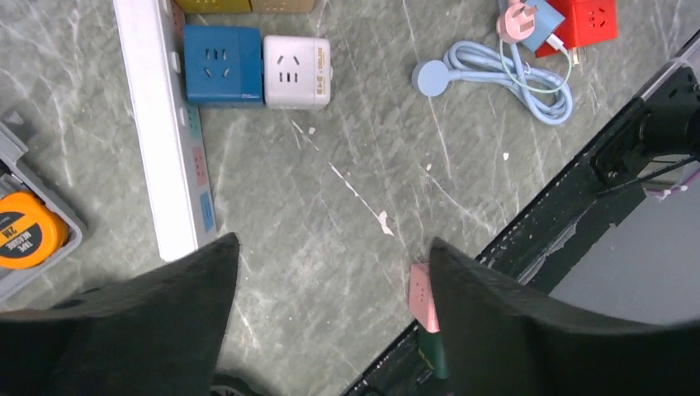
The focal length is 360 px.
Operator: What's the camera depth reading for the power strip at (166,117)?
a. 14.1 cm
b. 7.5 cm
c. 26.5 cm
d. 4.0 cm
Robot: c
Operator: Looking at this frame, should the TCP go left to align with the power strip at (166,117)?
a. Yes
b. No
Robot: a
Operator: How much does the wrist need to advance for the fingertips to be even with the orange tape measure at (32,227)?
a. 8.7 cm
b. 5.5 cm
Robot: a
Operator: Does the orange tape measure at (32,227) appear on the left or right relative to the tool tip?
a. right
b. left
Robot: b
